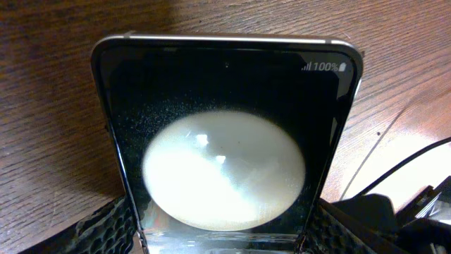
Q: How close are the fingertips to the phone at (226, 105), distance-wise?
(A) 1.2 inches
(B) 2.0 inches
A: (B)
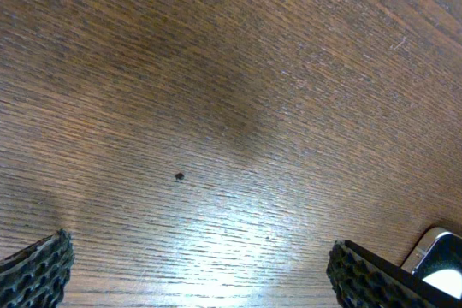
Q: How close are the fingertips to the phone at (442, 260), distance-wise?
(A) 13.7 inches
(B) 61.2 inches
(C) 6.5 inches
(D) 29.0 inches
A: (C)
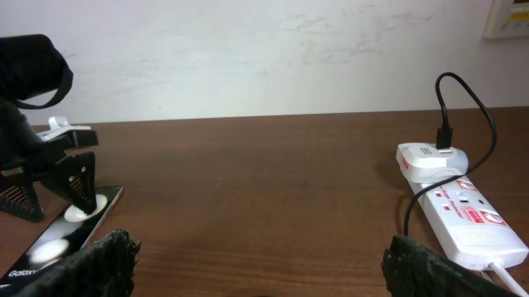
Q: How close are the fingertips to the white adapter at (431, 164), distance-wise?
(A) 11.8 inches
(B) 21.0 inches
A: (A)
